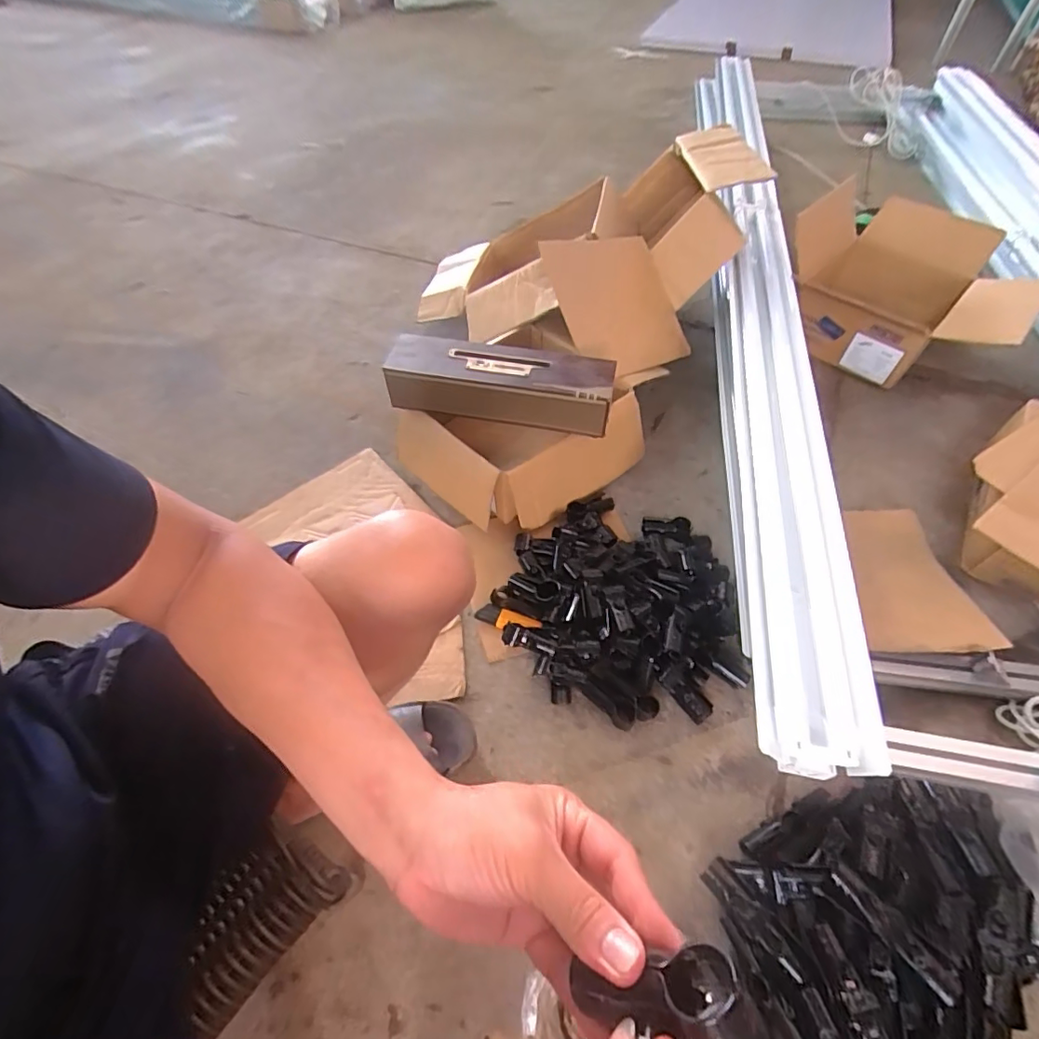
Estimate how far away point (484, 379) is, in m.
0.867
